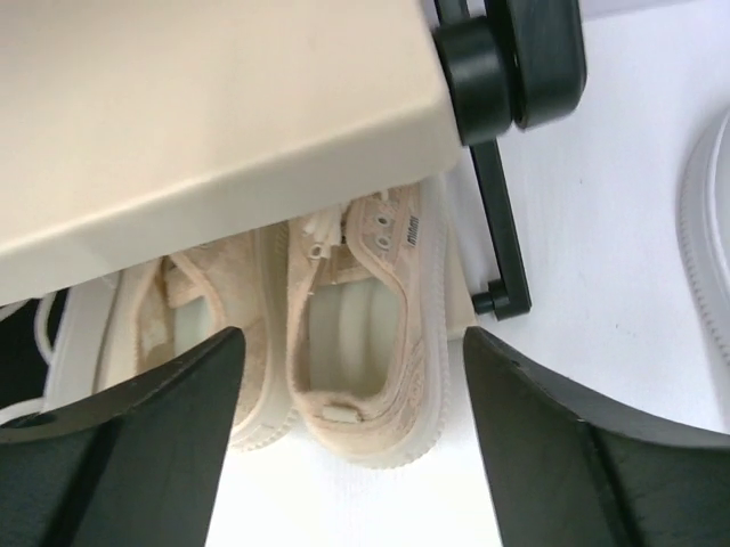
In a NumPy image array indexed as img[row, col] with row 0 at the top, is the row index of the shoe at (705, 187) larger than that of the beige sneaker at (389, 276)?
No.
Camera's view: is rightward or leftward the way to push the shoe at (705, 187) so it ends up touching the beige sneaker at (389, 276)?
Leftward.
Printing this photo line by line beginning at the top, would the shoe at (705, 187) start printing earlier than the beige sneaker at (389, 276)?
Yes.
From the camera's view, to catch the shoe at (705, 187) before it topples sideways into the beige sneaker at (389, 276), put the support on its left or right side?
Left.
